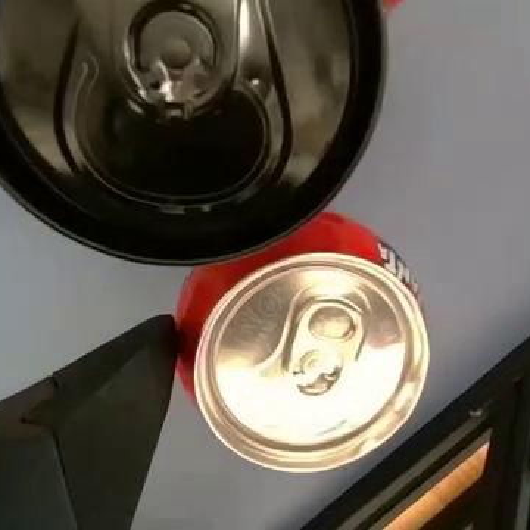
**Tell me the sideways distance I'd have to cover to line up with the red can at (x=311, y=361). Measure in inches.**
Left 0.5 in.

